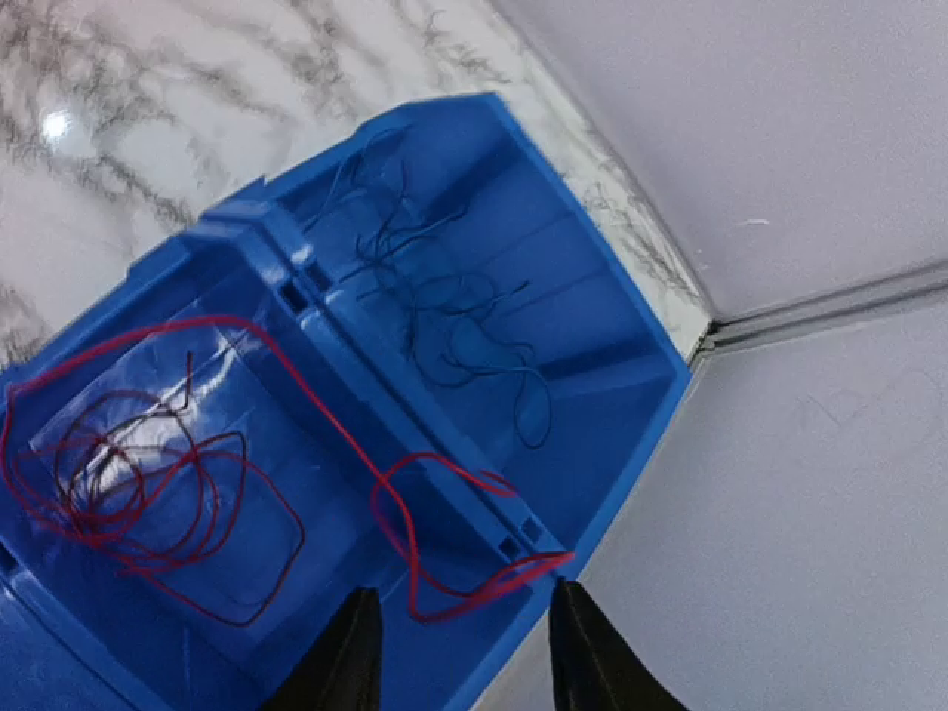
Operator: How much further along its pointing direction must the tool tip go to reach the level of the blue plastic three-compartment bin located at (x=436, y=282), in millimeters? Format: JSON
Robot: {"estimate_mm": 257}
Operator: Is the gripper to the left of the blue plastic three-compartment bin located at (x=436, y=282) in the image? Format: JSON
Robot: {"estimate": false}
